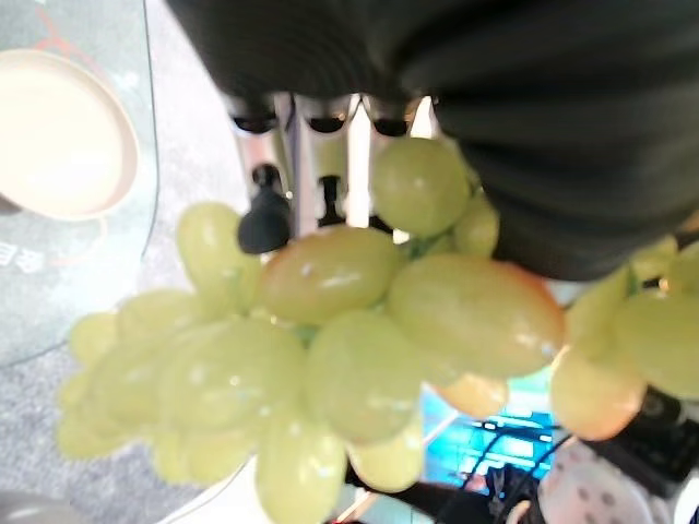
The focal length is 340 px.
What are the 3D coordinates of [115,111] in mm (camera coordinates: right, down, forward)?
(-339, -241, 472)

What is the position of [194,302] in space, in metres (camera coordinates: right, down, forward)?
(-0.053, 0.006, 0.111)

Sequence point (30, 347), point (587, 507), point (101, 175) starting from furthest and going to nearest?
point (101, 175) > point (30, 347) > point (587, 507)

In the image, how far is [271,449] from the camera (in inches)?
3.26

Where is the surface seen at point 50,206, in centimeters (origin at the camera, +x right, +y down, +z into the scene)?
(-37.2, -9.4, 40.9)

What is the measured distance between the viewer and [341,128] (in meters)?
0.107

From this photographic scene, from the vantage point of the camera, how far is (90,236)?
1.506ft

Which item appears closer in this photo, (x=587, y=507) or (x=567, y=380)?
(x=567, y=380)

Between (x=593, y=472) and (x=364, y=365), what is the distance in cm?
19.3

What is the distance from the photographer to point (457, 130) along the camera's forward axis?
0.218 ft

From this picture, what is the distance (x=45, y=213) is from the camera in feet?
1.299

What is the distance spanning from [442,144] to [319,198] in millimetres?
53

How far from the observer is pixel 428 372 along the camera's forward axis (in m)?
0.079

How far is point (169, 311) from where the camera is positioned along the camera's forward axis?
0.111 meters

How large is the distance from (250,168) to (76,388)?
3.44 inches

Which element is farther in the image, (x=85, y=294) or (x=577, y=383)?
(x=85, y=294)

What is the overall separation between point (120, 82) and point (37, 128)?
0.516ft

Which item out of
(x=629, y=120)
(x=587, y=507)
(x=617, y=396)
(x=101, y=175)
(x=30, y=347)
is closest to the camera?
(x=629, y=120)

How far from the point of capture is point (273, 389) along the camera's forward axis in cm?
8.0

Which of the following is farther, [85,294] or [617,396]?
[85,294]

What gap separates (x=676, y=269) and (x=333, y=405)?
0.326ft

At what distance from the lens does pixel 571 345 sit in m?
0.094

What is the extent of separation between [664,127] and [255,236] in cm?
9.3
